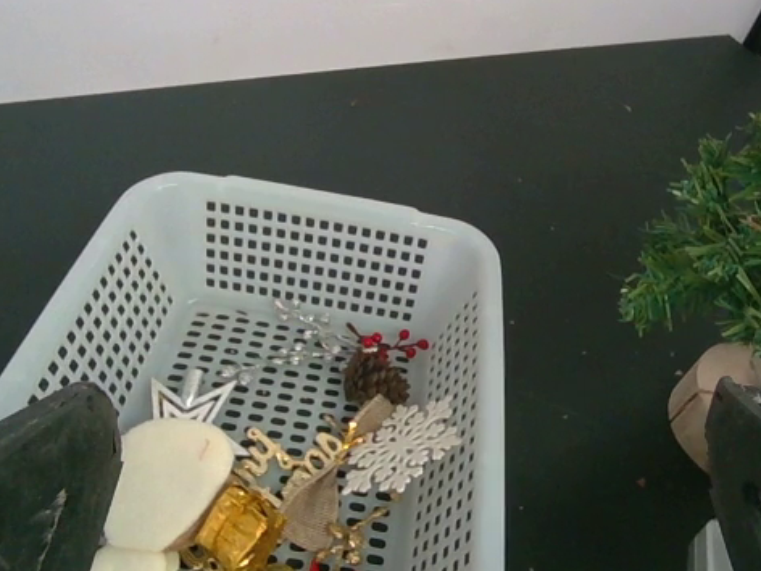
Say someone nudges the basket at x=174, y=284 straight away from the middle of the picture. Would it slide right or left?
left
If each half of the frame held a separate inventory, which half's inventory, left or right, would contain the basket at x=174, y=284?
left
